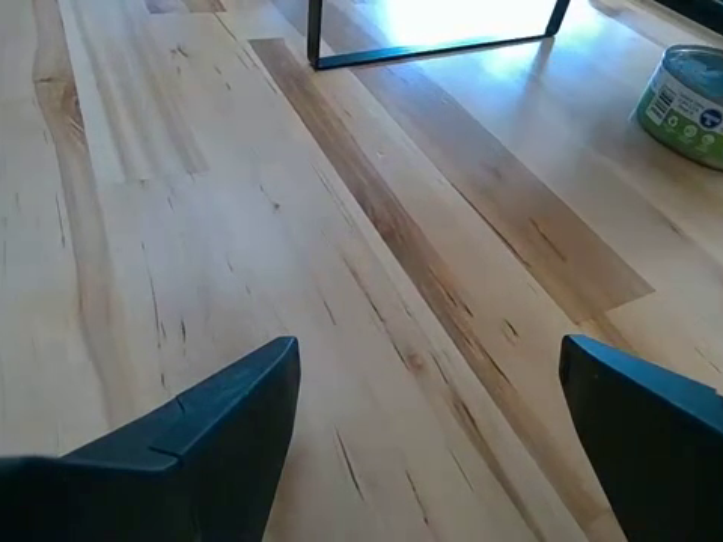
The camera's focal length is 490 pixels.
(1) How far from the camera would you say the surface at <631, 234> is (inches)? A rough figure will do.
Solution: 8 in
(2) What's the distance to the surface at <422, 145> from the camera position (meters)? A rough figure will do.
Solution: 0.23 m
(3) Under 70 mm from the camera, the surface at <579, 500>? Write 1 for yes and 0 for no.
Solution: 0
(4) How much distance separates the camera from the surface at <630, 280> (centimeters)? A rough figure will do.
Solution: 18 cm
